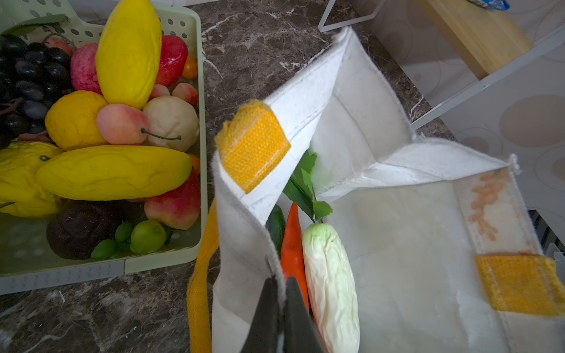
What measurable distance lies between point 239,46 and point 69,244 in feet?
1.21

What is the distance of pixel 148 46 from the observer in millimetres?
216

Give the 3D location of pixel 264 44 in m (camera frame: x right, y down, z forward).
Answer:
(-0.031, -0.246, 0.395)

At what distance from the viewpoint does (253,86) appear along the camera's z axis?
1.172 ft

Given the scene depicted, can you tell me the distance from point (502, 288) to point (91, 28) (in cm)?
47.4

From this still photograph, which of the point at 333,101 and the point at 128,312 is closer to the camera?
the point at 333,101

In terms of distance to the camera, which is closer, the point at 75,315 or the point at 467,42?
the point at 75,315

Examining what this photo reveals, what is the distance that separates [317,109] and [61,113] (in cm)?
24.9

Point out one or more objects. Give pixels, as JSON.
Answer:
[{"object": "orange carrot", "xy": [292, 241]}]

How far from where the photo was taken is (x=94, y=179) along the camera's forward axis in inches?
6.77

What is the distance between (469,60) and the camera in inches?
10.80

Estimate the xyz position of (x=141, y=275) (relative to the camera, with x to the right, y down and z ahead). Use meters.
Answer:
(-0.163, 0.109, 0.231)

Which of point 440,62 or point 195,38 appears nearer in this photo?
point 195,38

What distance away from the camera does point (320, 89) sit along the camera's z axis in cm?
10.8

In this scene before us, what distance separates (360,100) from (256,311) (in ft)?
0.36

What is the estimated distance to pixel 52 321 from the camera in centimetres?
20.1

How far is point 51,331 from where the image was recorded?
0.651 ft

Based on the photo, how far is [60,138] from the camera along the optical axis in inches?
7.74
